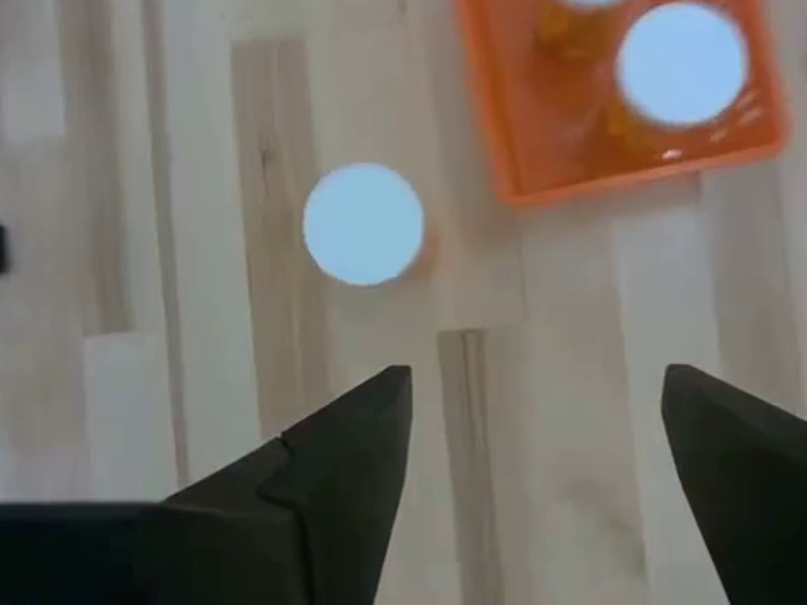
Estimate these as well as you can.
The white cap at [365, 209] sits 8.3 inches from the camera.
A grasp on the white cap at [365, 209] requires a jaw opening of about 1.7 inches.
